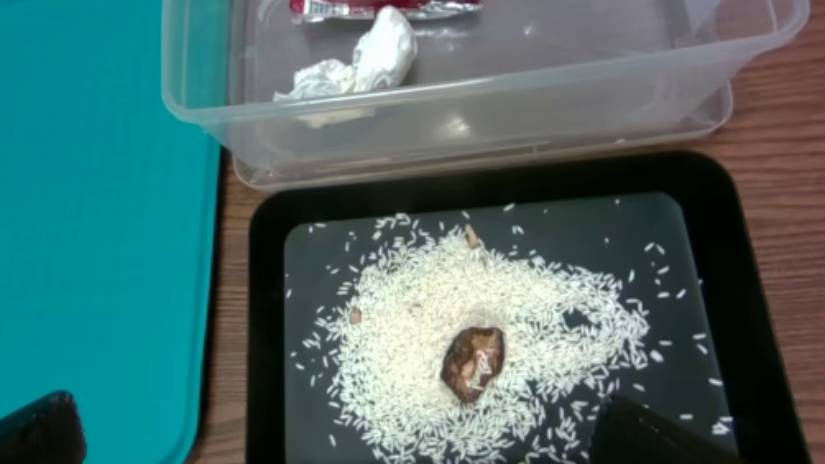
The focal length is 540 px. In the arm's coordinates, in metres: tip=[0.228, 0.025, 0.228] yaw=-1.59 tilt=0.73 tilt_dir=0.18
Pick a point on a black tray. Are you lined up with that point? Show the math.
Black tray: at (684, 176)
Spot straight below the gripper: (405, 395)
Offset right in the image ≈ 0.164 m
Offset up in the image ≈ 0.120 m
Image right, in the arm's axes = (cos(yaw), sin(yaw)) = (cos(-1.59), sin(-1.59)) = (-0.019, -1.000)
Image up, in the arm's axes = (-sin(yaw), cos(yaw)) = (1.000, -0.019)
Move = offset right * image right + offset up * image up = 0.164 * (-0.019, -1.000) + 0.120 * (1.000, -0.019) = (0.117, -0.166) m
Goal = tip + move = (0.228, 0.025) + (0.117, -0.166) = (0.345, -0.141) m
Length of the move = sqrt(0.117^2 + (-0.166)^2) = 0.203 m
Lined up (within 0.02 m)? 0.203 >= 0.02, so no
